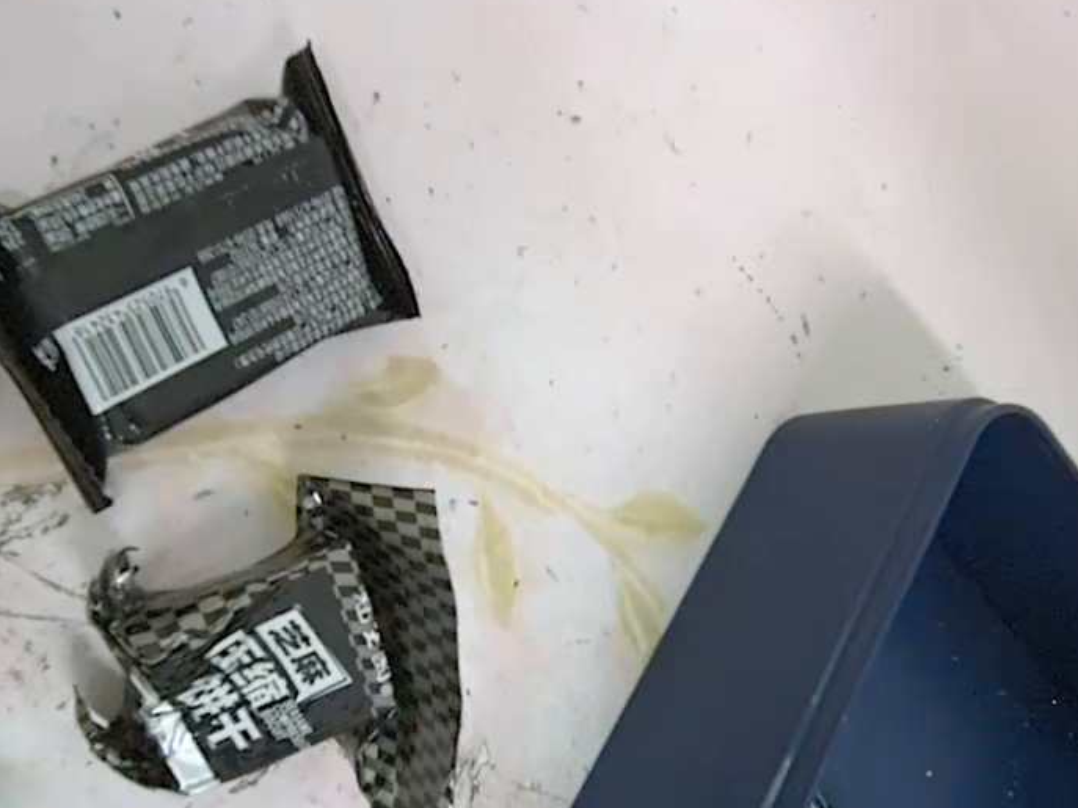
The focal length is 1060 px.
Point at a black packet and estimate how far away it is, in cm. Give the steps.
Pixel: (152, 283)
Edges: (2, 361), (371, 201)
Apparent size = sqrt((371 - 2)^2 + (361 - 201)^2) = 402 px
True size: about 7.2 cm
Distance = focal length * true size / apparent size = 1060 * 7.2 / 402 = 19.0 cm
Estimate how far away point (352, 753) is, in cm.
21.2
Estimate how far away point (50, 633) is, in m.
0.186
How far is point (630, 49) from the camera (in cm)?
26.3
